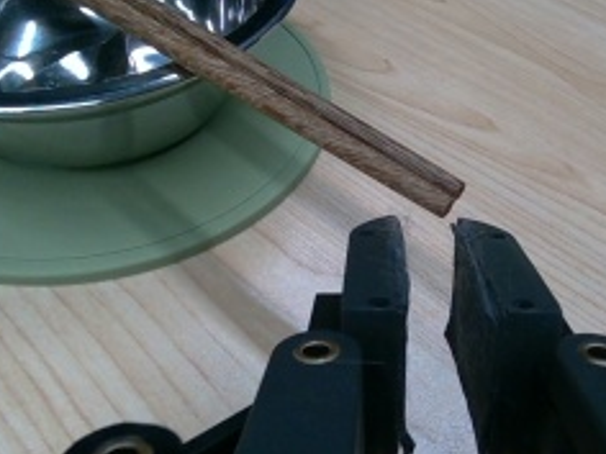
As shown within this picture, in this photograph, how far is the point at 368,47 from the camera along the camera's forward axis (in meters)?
0.238

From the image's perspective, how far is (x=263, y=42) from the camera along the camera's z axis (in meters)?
0.230

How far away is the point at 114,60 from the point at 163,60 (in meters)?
0.015

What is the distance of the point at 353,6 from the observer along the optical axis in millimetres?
260

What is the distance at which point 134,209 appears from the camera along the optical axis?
0.173 m

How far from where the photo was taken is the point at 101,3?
141mm

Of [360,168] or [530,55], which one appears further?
[530,55]

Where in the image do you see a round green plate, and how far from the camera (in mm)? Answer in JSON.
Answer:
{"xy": [32, 221], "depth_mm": 170}

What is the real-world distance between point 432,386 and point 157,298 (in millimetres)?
78

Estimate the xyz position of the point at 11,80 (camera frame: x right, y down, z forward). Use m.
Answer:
(-0.090, -0.045, 0.190)

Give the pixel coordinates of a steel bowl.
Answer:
(96, 121)

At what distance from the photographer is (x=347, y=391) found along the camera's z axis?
6.3 cm

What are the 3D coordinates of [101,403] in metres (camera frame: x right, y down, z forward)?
(-0.048, 0.043, 0.140)

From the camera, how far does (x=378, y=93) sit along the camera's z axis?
21.9 centimetres

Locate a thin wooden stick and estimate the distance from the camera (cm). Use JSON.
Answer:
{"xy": [224, 62], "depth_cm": 13.0}

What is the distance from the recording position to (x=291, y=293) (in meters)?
0.159

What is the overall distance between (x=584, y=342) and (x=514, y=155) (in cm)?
14.1

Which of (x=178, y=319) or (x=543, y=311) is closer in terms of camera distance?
(x=543, y=311)

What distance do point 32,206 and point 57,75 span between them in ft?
0.151

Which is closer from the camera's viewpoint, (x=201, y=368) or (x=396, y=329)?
(x=396, y=329)
